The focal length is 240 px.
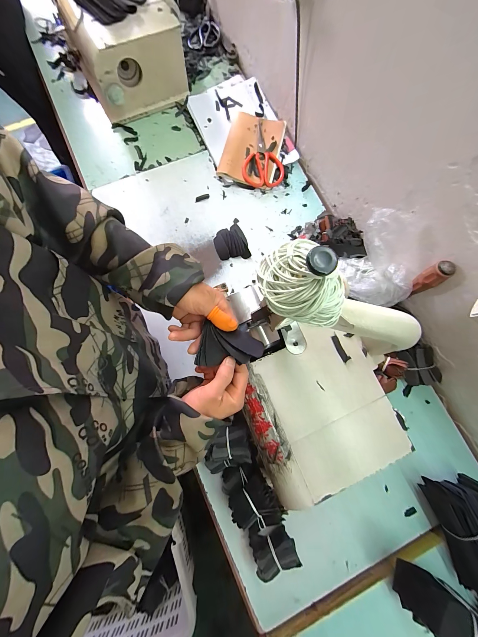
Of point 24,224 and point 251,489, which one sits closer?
point 24,224

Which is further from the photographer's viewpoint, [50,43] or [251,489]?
[50,43]

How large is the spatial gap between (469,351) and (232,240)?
20.69 inches

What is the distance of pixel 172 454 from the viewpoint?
280 mm

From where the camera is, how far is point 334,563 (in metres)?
0.442

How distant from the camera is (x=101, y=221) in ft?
0.965

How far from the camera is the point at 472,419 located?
18.66 inches

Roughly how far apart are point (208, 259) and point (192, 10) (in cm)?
81.5

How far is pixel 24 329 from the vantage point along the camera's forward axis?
199mm

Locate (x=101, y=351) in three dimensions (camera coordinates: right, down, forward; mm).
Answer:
(-160, 39, 276)

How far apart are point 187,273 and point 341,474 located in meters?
0.362

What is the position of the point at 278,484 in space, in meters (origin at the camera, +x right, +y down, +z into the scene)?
(0.059, 0.248, 0.353)

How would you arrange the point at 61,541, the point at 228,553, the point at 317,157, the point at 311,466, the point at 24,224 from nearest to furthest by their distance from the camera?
the point at 61,541 < the point at 24,224 < the point at 311,466 < the point at 228,553 < the point at 317,157

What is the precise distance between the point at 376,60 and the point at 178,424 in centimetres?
65.6

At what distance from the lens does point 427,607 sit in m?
0.371

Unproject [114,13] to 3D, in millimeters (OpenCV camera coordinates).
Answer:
(-270, -659, 510)

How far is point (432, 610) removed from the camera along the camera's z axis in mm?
365

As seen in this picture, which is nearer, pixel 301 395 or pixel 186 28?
pixel 301 395

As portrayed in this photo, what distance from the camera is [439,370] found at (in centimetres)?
49.4

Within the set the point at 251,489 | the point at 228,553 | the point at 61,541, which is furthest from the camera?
the point at 228,553

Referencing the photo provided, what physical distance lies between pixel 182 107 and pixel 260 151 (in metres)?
0.259

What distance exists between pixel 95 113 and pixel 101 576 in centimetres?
94.1

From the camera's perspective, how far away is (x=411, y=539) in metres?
0.453
